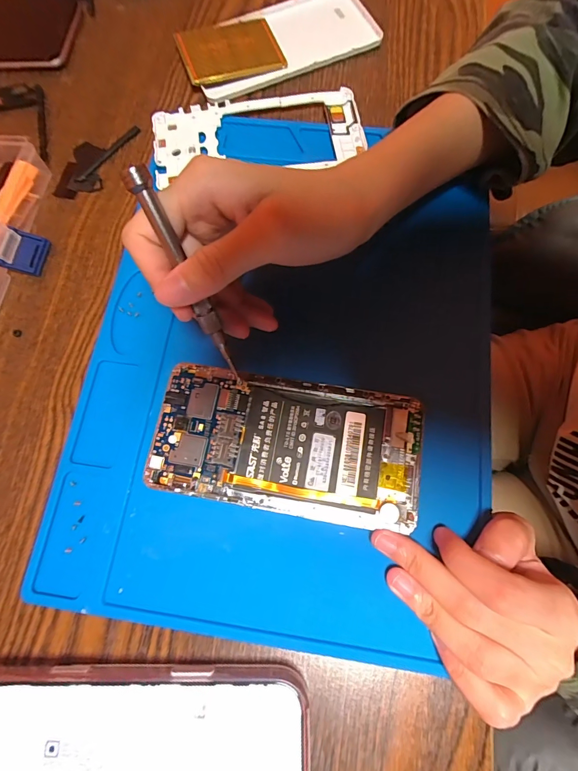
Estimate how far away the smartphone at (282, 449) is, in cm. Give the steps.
Edge pixels: (155, 430), (420, 471)
Real size across the line of sight: about 14.3 cm
Size in pixels = sqrt((420 - 155)^2 + (471 - 430)^2) = 268 px
Focal length: about 370 px
Distance = focal length * real size / size in pixels = 370 * 14.3 / 268 = 19.7 cm
